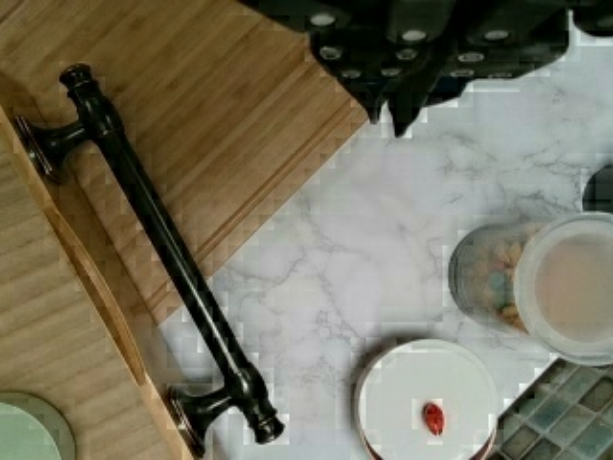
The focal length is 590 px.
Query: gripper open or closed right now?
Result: The gripper looks closed or nearly closed, with its two tips close together.
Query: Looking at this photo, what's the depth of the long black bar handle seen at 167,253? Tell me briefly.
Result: The camera is separated from the long black bar handle seen at 167,253 by 431 millimeters.
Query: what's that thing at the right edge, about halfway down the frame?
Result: It's a clear jar with a pale round lid and small mixed pieces inside.
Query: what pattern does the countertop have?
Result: It has a white marble pattern with thin grey veins.
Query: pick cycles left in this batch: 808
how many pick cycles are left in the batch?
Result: There are 808 pick cycles left.
